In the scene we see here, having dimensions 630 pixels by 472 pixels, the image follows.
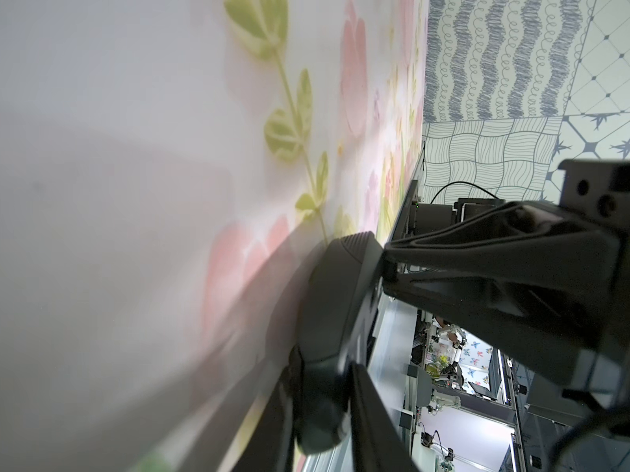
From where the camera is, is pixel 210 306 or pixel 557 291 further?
pixel 557 291

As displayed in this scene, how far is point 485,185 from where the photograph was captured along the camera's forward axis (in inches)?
25.37

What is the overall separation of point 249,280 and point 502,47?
2.240ft

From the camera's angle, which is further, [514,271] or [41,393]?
[514,271]

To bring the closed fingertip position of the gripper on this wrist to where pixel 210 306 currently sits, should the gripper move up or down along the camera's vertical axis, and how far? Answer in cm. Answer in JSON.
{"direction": "up", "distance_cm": 3.0}

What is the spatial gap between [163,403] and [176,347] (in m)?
0.012

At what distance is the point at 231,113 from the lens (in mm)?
75

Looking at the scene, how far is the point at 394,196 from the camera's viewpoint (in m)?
0.327

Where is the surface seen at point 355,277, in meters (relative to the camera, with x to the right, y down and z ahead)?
(0.016, 0.015, 0.101)

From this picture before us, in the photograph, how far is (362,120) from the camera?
7.11 inches

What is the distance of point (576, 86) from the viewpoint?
0.486 m

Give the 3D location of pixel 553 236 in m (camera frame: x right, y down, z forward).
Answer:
(0.089, 0.000, 0.095)

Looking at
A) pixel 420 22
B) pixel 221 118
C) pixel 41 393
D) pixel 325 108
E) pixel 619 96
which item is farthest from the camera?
pixel 619 96

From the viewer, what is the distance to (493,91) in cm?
54.7

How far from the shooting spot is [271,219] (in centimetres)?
9.7

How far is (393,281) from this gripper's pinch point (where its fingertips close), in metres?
0.062

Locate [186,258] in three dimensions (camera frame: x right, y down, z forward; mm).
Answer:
(-32, 5, 67)

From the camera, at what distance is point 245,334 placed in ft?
0.298

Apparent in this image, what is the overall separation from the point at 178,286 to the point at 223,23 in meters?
0.064

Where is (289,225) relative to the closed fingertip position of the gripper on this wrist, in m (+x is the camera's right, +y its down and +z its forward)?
(-0.014, -0.052, 0.013)

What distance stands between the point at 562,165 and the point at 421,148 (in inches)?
19.95

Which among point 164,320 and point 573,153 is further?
point 573,153

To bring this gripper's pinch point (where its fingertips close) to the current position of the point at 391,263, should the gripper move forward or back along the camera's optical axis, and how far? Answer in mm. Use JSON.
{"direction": "forward", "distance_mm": 38}

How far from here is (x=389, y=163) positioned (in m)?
0.284

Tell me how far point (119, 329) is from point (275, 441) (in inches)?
1.66

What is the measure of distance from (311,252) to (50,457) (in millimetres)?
97

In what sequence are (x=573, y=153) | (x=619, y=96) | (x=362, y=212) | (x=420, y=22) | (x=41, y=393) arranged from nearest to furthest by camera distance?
1. (x=41, y=393)
2. (x=362, y=212)
3. (x=420, y=22)
4. (x=619, y=96)
5. (x=573, y=153)
